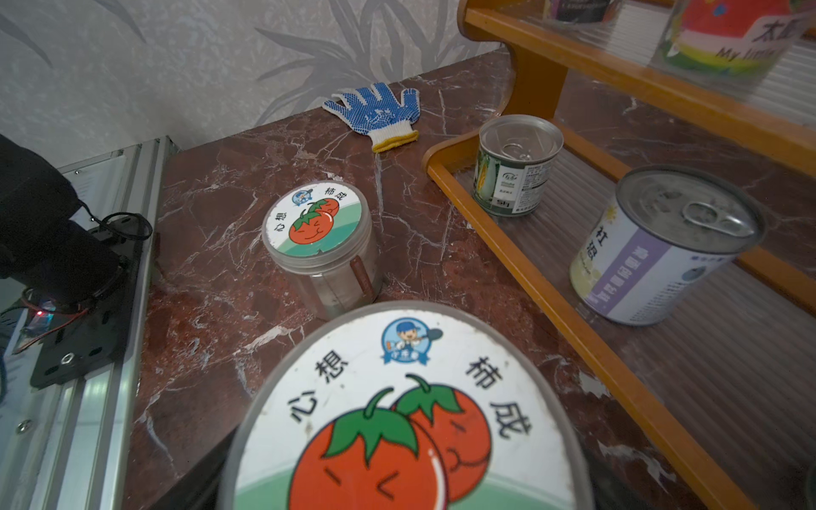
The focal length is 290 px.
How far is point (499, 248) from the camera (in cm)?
26.3
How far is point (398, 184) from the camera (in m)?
0.372
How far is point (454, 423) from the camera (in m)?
0.070
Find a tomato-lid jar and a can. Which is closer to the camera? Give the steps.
Tomato-lid jar: pixel (315, 229), depth ≈ 21.5 cm
Can: pixel (678, 222), depth ≈ 17.3 cm
Depths: 17.3 < 21.5
Answer: can
